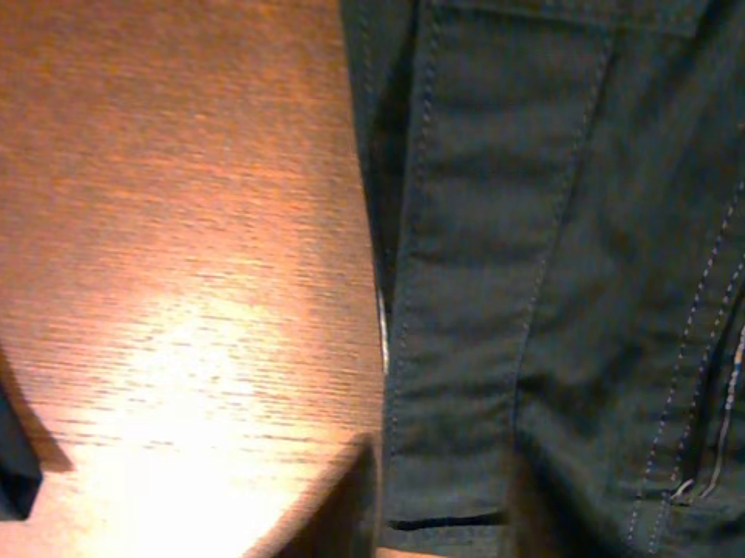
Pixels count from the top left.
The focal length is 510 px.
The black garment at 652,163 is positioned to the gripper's right.
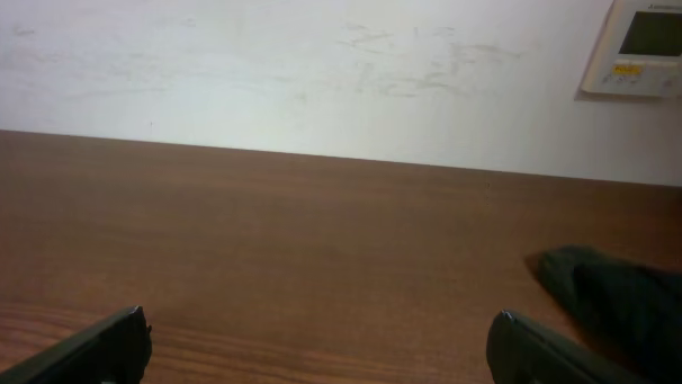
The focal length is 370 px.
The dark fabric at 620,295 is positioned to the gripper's right.
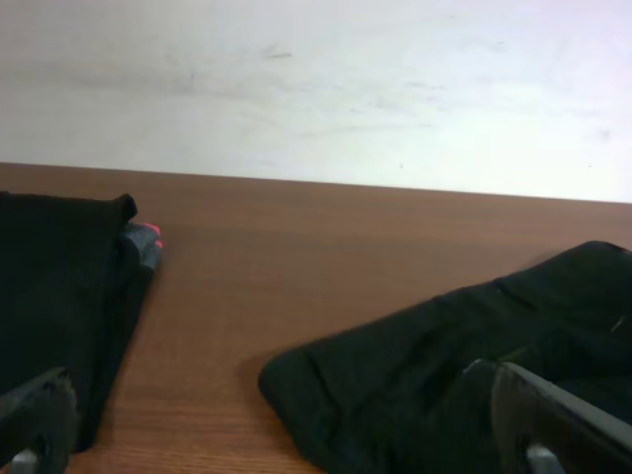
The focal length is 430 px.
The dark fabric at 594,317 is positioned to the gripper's right.
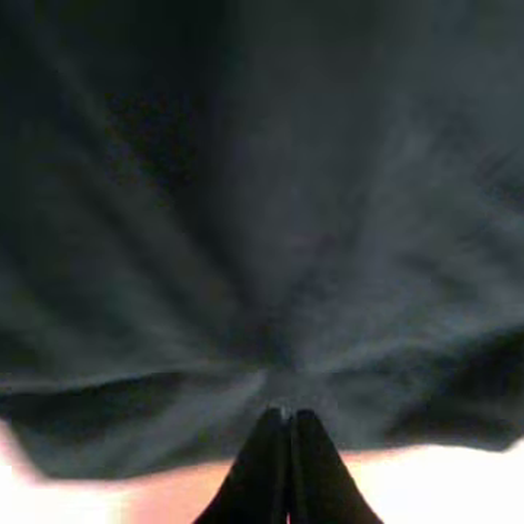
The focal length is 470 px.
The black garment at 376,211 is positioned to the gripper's right.
